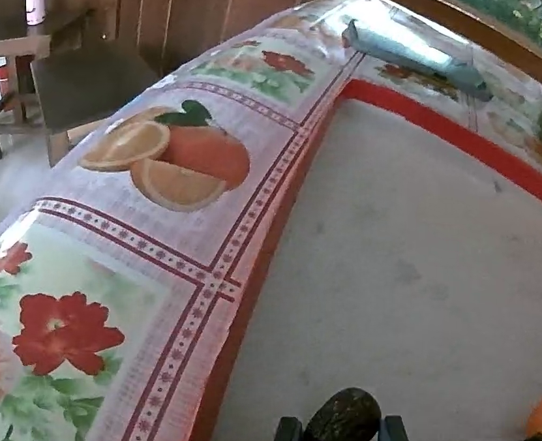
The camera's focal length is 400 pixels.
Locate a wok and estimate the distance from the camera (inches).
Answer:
I'd need a view that shows the wok, and this one doesn't.
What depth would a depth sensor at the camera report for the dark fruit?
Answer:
4.1 in
